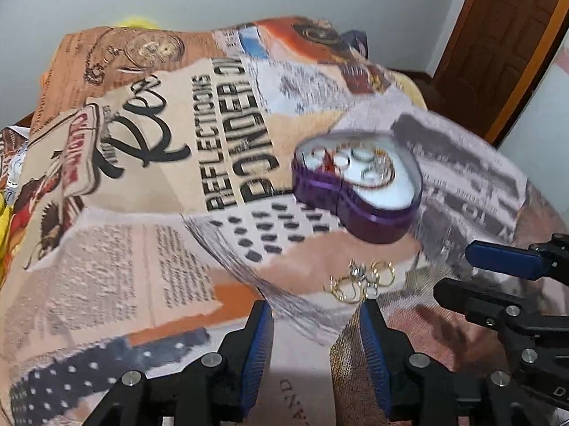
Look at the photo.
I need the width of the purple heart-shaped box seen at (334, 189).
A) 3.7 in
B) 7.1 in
A) 3.7 in

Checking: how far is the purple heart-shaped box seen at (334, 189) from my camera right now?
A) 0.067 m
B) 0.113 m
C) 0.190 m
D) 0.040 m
C) 0.190 m

